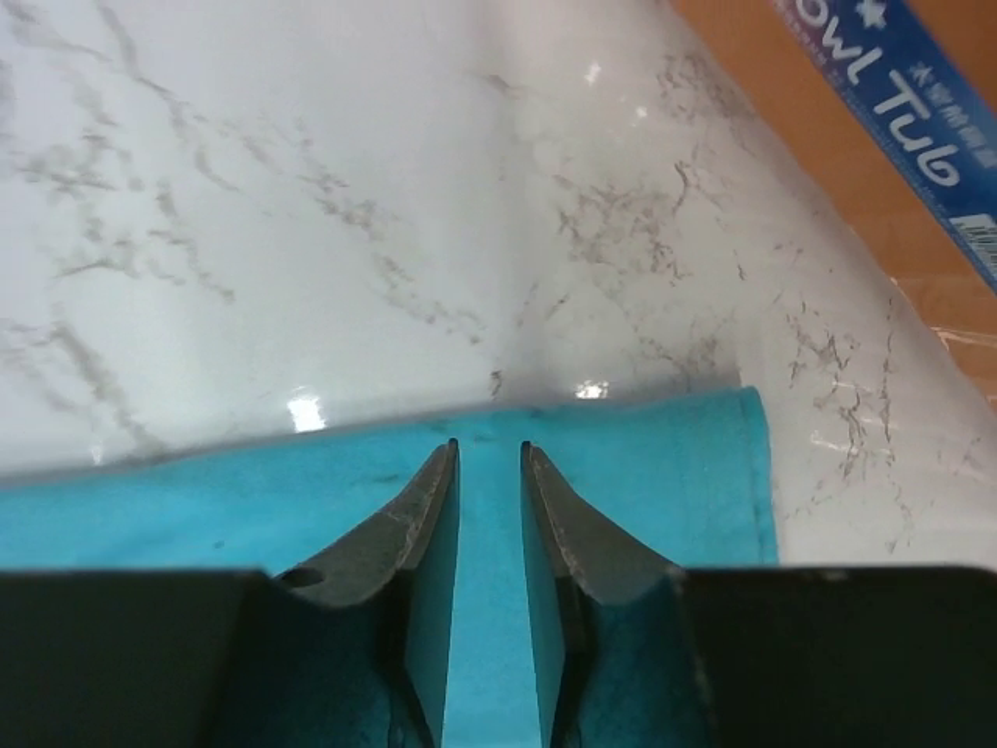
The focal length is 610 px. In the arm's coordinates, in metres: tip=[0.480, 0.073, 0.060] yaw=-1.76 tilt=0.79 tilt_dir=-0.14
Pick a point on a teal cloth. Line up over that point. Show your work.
Teal cloth: at (676, 468)
Going straight down, the gripper lands at: (493, 434)
Offset right in the picture ≈ 0.055 m
Offset up in the picture ≈ -0.011 m
Picture right, in the arm's axes = (cos(yaw), sin(yaw)) = (cos(-1.76), sin(-1.76)) = (-0.188, -0.982)
Picture up, in the arm's axes = (-sin(yaw), cos(yaw)) = (0.982, -0.188)
Move = offset right × picture right + offset up × picture up = 0.055 × (-0.188, -0.982) + (-0.011) × (0.982, -0.188) = (-0.021, -0.052) m
Goal = tip + move = (0.480, 0.073) + (-0.021, -0.052) = (0.459, 0.021) m
Length of the move = √((-0.021)² + (-0.052)²) = 0.056 m
Already lined up (within 0.02 m)? 0.056 ≥ 0.02, so no
